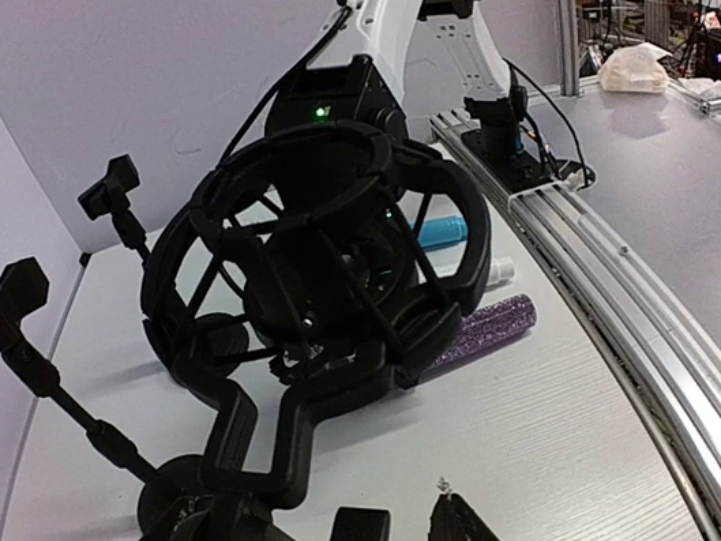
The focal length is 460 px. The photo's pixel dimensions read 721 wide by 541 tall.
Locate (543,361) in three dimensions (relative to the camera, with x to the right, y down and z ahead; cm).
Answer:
(18.2, 8.9, 43.1)

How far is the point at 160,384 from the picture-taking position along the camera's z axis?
0.515 m

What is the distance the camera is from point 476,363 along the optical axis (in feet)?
1.474

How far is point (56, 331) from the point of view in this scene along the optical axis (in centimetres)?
66.7

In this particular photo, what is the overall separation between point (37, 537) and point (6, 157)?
2.074 ft

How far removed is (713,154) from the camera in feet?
1.999

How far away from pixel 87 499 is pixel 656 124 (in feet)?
3.391

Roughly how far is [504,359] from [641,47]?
800 mm

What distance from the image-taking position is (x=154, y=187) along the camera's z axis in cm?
80.2

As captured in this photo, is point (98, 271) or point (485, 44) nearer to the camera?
point (485, 44)

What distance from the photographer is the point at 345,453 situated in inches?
15.98

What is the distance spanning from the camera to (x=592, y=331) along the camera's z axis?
448mm

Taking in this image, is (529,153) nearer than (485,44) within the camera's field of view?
No

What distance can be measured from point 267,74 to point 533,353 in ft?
1.971

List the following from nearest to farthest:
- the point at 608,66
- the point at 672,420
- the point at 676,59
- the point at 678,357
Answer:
the point at 672,420 → the point at 678,357 → the point at 608,66 → the point at 676,59

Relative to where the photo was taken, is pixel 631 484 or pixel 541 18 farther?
pixel 541 18

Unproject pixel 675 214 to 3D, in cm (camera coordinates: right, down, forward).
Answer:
(42.9, -7.7, 53.0)

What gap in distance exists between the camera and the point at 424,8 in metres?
0.423

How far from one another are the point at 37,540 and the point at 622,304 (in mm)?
693

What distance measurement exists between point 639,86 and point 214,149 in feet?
2.825

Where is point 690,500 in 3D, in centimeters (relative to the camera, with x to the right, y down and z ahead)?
(28.3, 18.9, 29.1)

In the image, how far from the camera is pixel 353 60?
0.875 ft

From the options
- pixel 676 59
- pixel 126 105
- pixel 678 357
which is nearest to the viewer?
pixel 678 357
